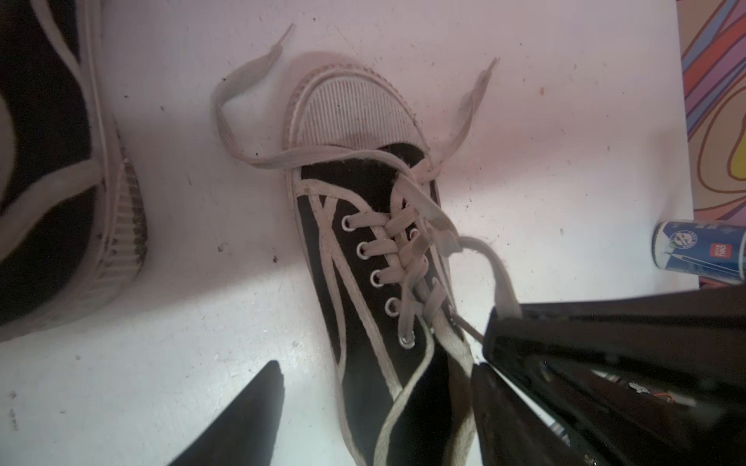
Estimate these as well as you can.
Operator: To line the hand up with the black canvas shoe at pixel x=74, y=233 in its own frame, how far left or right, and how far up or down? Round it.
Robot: left: 0.10 m; up: 0.05 m
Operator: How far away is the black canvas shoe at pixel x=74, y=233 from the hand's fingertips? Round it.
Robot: about 0.11 m
